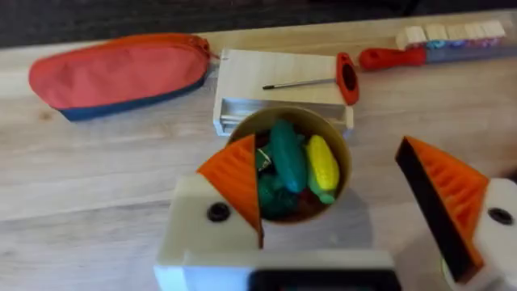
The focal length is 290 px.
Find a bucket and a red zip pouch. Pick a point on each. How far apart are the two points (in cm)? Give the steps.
Bucket: at (295, 173), depth ≈ 34.1 cm
Red zip pouch: at (122, 73), depth ≈ 43.0 cm
Offset in the image plane ≈ 27.8 cm
Depth offset = 43.0 - 34.1 = 8.9 cm
Distance = √(offset in the image plane² + depth offset²) = √(27.8² + 8.9²) = 29.2 cm
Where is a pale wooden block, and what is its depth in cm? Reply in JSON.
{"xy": [254, 71], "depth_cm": 46.2}
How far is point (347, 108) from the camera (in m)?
0.44
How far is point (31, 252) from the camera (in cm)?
40.1
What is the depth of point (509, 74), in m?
0.51
